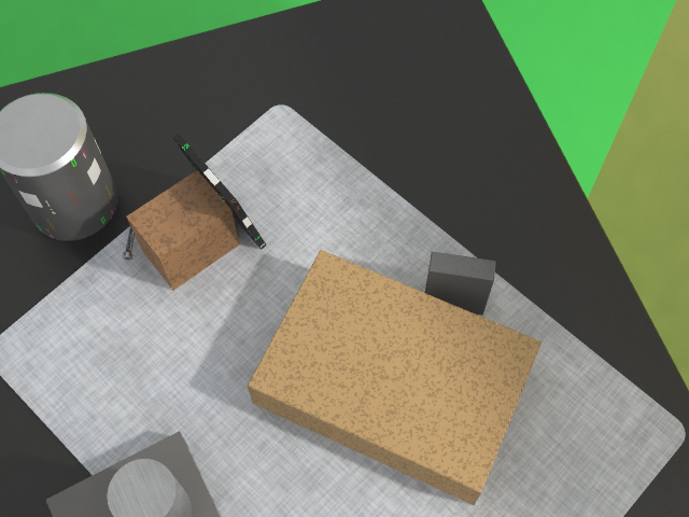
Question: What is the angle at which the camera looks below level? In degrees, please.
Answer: approx. 64°

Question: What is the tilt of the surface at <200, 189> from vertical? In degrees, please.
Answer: approx. 90°

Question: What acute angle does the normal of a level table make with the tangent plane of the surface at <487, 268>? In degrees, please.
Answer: approx. 90°

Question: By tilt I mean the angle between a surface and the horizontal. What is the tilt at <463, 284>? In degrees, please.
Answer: approx. 90°

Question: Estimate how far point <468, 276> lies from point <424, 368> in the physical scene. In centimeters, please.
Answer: approx. 7 centimetres

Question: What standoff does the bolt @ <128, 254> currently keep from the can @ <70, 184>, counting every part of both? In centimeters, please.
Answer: approx. 2 centimetres

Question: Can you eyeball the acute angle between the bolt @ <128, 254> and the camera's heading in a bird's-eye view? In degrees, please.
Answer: approx. 5°

